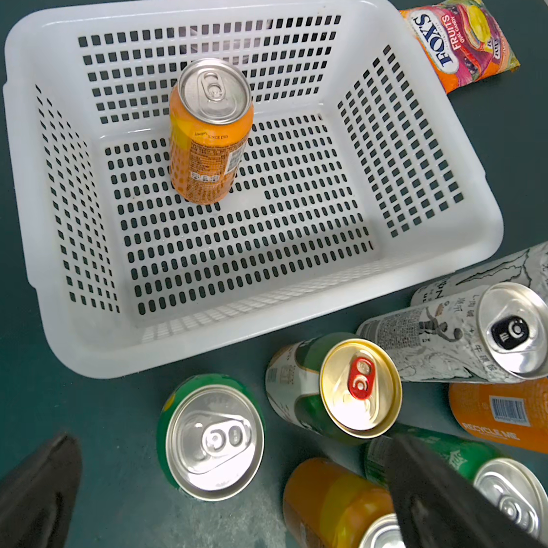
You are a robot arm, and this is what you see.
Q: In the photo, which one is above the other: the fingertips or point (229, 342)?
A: point (229, 342)
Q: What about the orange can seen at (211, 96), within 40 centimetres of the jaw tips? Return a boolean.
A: true
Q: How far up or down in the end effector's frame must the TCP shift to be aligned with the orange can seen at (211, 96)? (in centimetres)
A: up 8.5
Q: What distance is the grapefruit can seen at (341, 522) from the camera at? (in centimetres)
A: 19.2
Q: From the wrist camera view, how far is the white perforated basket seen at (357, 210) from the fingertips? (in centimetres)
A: 32.2
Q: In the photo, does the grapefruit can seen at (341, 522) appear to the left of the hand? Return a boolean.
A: false
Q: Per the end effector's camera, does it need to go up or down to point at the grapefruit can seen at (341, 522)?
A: down
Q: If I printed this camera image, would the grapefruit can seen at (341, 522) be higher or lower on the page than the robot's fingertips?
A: lower
